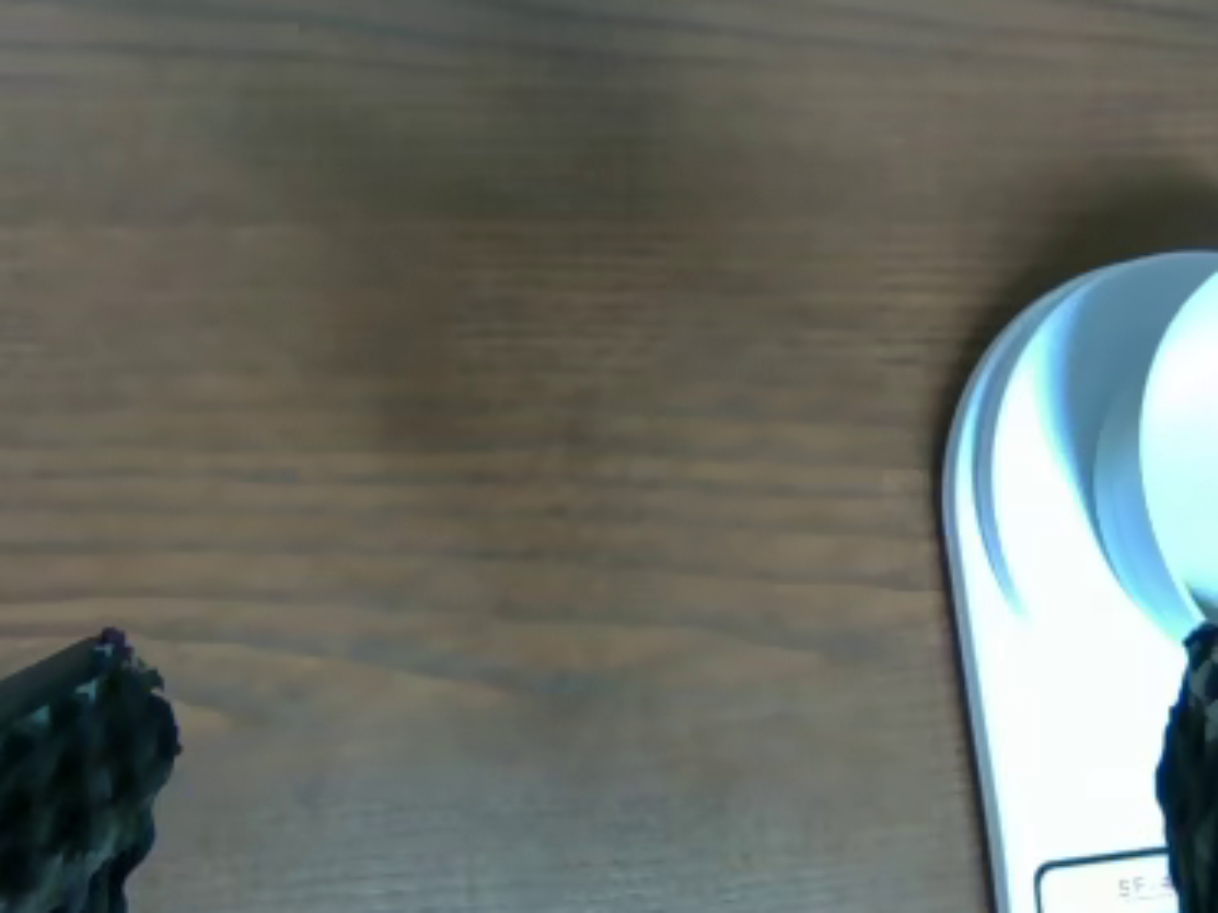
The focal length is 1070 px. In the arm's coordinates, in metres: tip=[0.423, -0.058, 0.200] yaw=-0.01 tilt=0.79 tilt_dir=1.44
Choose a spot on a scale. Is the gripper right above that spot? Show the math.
Scale: pixel (1071, 661)
Where the gripper would land: (570, 708)
Offset right in the image ≈ 0.130 m
Offset up in the image ≈ 0.013 m
Image right, in the arm's axes = (cos(yaw), sin(yaw)) = (cos(-0.01), sin(-0.01)) = (1.000, -0.010)
Image up, in the arm's axes = (-sin(yaw), cos(yaw)) = (0.010, 1.000)
Move = offset right × image right + offset up × image up = 0.130 × (1.000, -0.010) + 0.013 × (0.010, 1.000) = (0.130, 0.012) m
New position = tip + move = (0.423, -0.058) + (0.130, 0.012) = (0.553, -0.046) m
Length of the move = √(0.130² + 0.012²) = 0.131 m
Lined up (within 0.02 m)? 0.131 ≥ 0.02, so no
